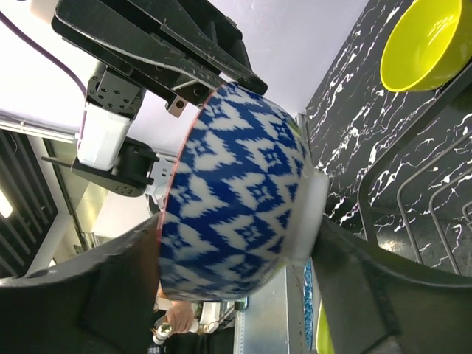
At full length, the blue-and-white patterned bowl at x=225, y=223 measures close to 9.4 cm.
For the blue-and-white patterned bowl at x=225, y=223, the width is 4.9 cm.
